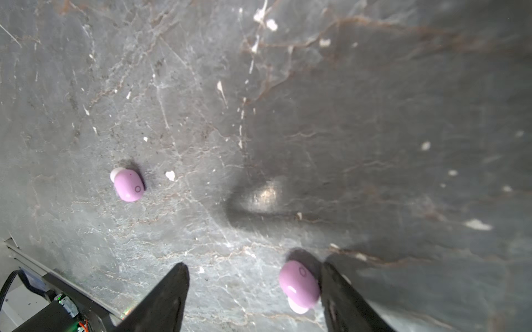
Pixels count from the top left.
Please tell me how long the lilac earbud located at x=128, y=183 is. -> about 0.024 meters
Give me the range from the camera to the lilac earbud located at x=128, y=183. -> about 0.126 meters
